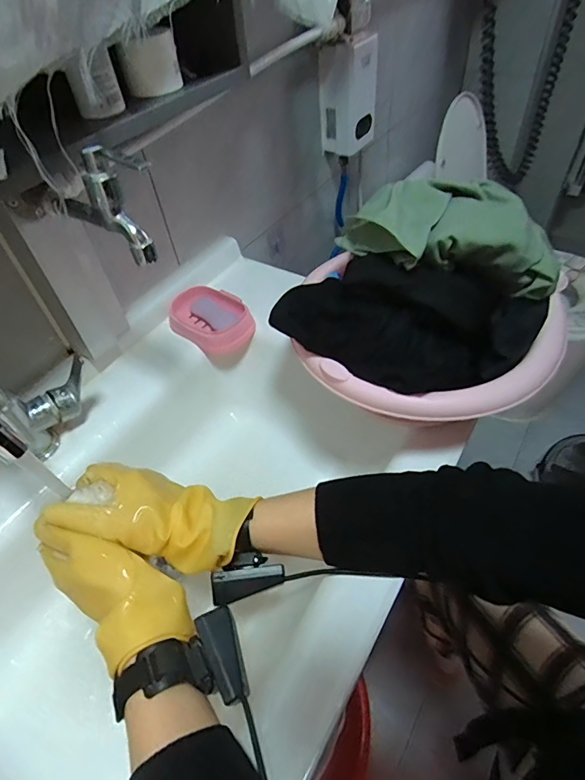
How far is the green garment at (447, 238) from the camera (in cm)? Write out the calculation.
Edges: (348, 218), (560, 271)
Physical size ≈ 22.4 cm
Apparent size = sqrt((560 - 348)^2 + (271 - 218)^2) = 219 px
Focal length ≈ 430 px
Distance = focal length * physical size / apparent size = 430 * 22.4 / 219 = 44.0 cm
